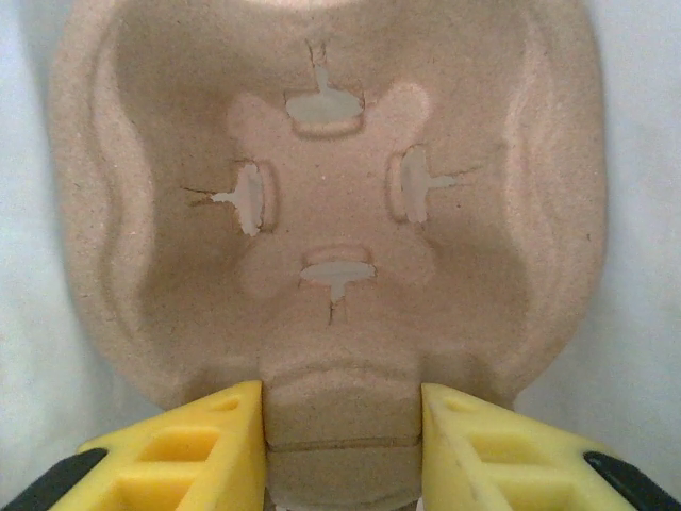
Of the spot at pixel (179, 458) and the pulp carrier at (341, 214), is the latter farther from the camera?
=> yes
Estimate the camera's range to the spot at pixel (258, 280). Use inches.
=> 4.6 inches
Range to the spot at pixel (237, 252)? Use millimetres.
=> 117 millimetres
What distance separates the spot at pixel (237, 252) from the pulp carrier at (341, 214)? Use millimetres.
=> 31 millimetres
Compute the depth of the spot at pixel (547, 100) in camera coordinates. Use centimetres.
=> 8.3 centimetres
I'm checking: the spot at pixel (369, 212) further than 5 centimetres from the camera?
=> yes
